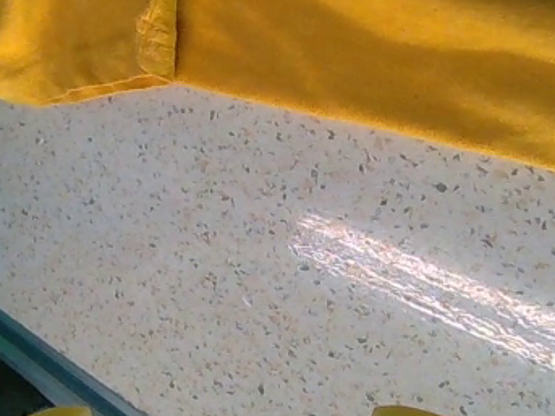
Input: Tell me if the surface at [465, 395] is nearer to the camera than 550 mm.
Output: Yes
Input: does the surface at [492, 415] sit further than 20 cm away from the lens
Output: Yes
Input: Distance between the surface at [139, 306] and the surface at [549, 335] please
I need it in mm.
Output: 206 mm
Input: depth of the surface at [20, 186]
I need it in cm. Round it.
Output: 38 cm
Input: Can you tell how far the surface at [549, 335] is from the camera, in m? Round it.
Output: 0.22 m
